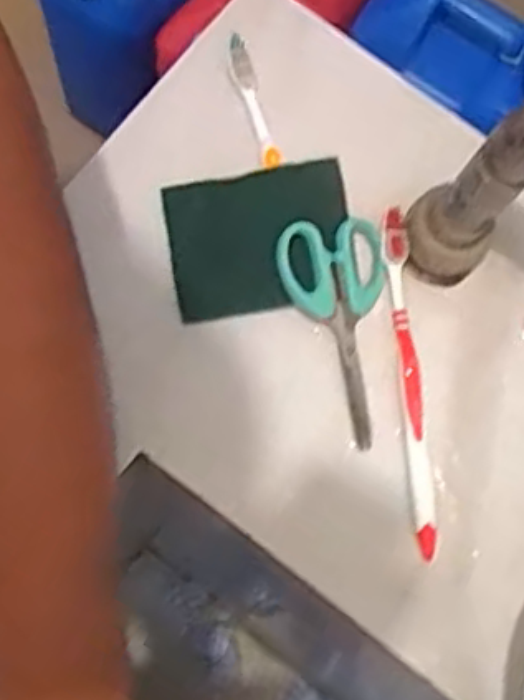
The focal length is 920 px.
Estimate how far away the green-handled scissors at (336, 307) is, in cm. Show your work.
Edges: (358, 218), (358, 449)
Actual size across the view ≈ 12.4 cm
Size in the image = 449 - 218 = 231 px
Depth = focal length × actual size / size in the image = 920 × 12.4 / 231 = 49.4 cm
